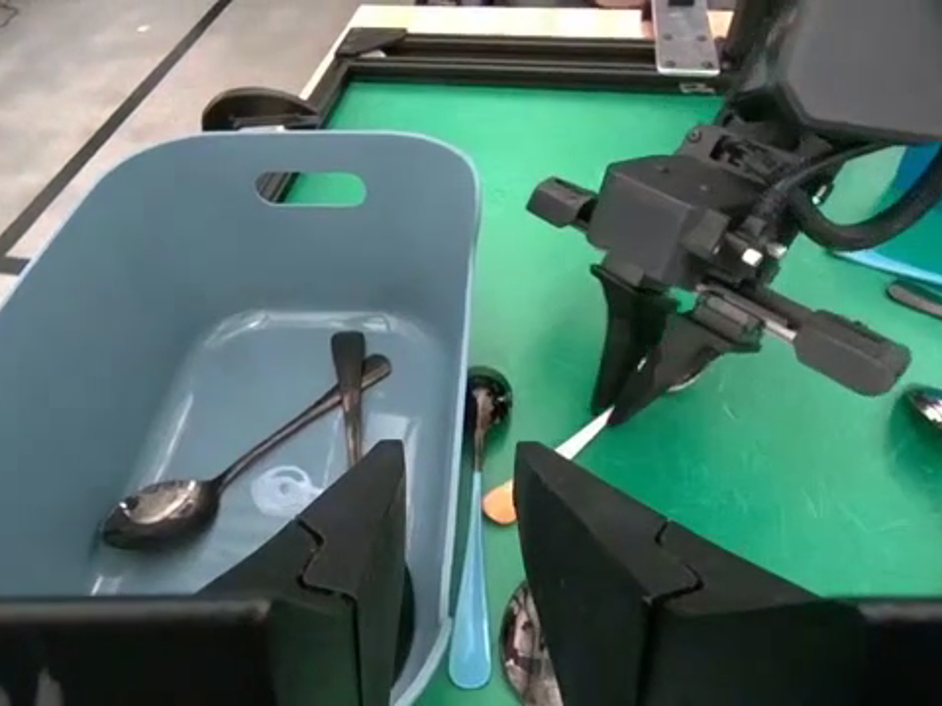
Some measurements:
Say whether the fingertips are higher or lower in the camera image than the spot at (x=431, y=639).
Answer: higher
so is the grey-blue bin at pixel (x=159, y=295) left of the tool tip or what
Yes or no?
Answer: yes
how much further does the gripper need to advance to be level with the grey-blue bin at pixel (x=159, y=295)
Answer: 239 mm
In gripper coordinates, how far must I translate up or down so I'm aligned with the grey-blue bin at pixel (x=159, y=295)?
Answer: down by 30 mm
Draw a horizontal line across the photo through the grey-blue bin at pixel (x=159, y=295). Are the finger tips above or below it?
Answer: below
